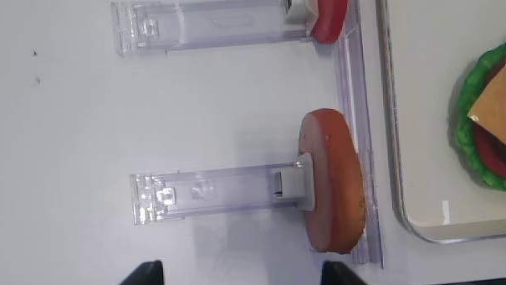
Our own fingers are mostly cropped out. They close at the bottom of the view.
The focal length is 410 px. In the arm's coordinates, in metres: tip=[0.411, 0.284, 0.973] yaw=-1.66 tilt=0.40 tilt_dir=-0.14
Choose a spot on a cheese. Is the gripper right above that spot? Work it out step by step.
Cheese: at (488, 111)
Going straight down, the gripper lands at: (234, 226)
Error right in the image ≈ 0.173 m
Error up in the image ≈ 0.080 m
Image right, in the arm's axes = (cos(yaw), sin(yaw)) = (cos(-1.66), sin(-1.66)) = (-0.089, -0.996)
Image up, in the arm's axes = (-sin(yaw), cos(yaw)) = (0.996, -0.089)
Move = error right × image right + error up × image up = 0.173 × (-0.089, -0.996) + 0.080 × (0.996, -0.089) = (0.064, -0.179) m
New position = tip + move = (0.411, 0.284) + (0.064, -0.179) = (0.475, 0.105) m
Length of the move = √(0.064² + (-0.179)²) = 0.190 m
Lined up (within 0.02 m)? 0.190 ≥ 0.02, so no
